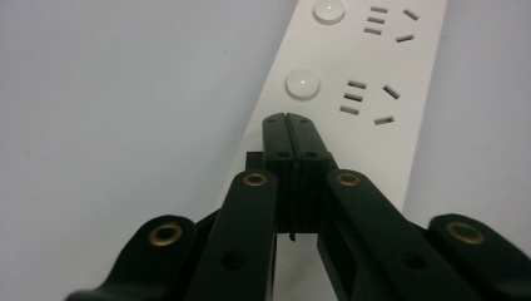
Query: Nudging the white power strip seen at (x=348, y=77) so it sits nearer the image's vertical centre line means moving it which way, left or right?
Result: Left.
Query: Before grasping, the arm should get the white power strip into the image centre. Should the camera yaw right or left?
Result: Right.
